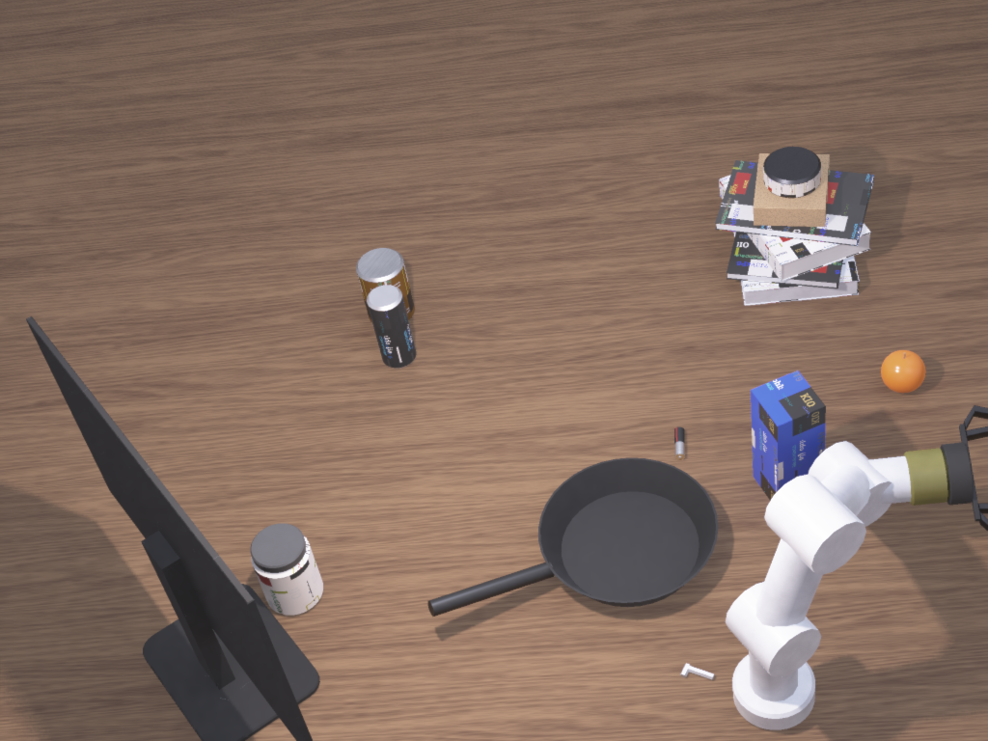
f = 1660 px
Find the distance between the hex key at [697, 672] and the camera. Tell me briefly. -> 2.10 m from the camera.
Depth estimate for the jar at [286, 569], please. Tell me briefly. -> Approximately 2.17 m.
Depth estimate for the surface at [551, 508], please. Tell me briefly. -> Close to 2.26 m.
Say whether the can at [392, 326] is located less than 1 m from the camera that shot this. -> No.
